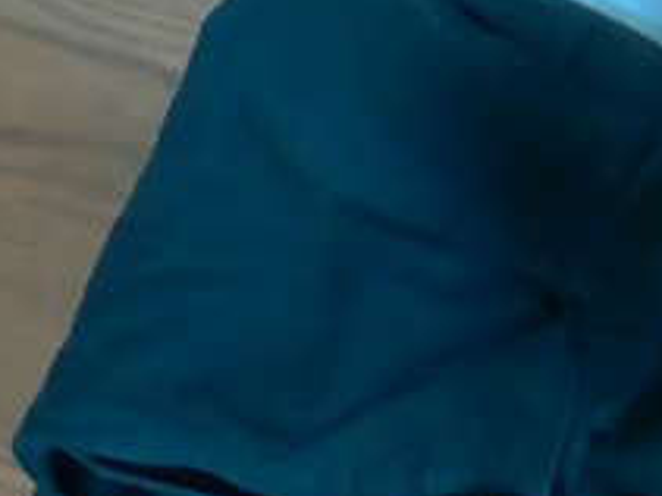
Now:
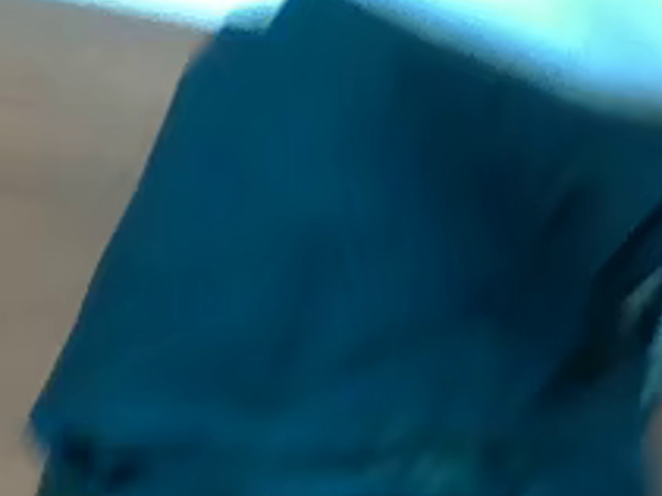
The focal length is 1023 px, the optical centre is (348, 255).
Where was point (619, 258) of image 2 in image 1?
out of view
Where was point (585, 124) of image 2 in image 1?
out of view
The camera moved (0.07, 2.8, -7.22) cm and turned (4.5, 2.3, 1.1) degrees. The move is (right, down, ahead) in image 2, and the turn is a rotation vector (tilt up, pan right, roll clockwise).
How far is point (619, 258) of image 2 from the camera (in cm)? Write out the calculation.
Same point in image 1: out of view, so can't triangulate
Estimated depth ~ 43.9 cm
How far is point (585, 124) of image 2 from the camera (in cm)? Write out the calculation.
Same point in image 1: out of view, so can't triangulate
Estimated depth ~ 47.7 cm
